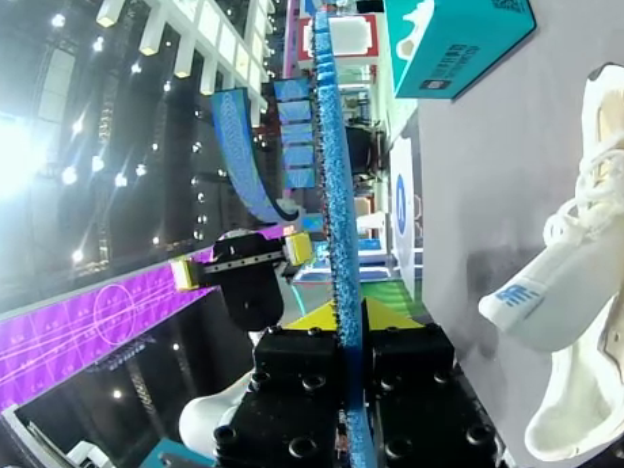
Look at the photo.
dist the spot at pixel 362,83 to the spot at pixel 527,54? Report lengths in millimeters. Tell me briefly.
About 7939 millimeters apart.
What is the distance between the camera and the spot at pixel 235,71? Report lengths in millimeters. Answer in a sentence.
That's 7290 millimeters.
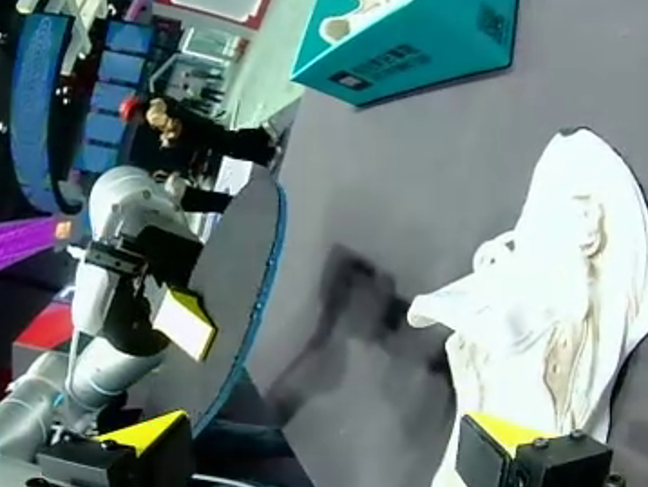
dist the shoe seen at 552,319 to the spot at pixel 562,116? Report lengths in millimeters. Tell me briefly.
About 229 millimeters apart.
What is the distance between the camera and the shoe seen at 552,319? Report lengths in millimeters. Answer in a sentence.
That's 167 millimeters.
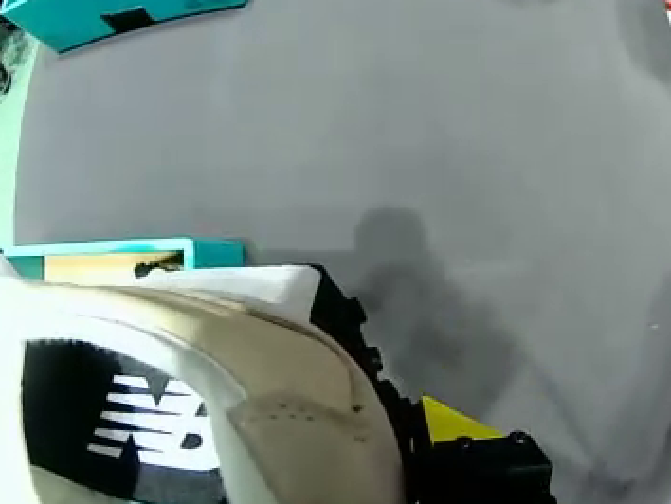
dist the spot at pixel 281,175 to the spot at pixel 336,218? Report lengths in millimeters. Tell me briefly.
About 74 millimeters apart.
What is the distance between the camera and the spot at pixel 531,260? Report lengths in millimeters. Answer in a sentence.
That's 402 millimeters.
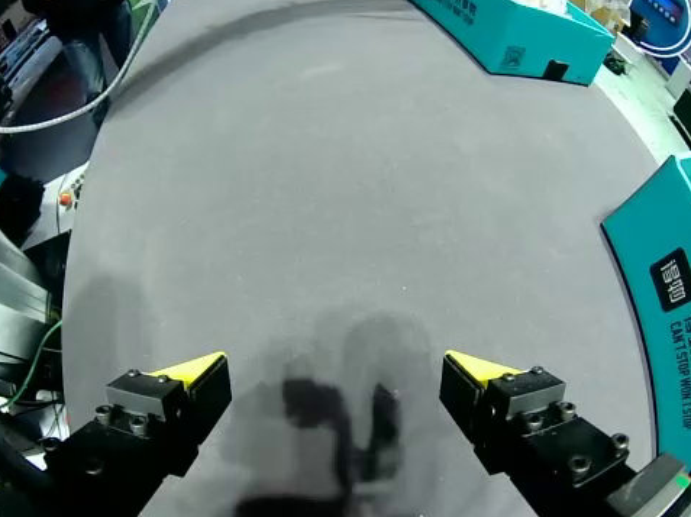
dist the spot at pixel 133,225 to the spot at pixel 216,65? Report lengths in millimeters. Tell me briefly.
About 295 millimeters apart.
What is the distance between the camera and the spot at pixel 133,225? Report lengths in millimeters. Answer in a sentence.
That's 270 millimeters.
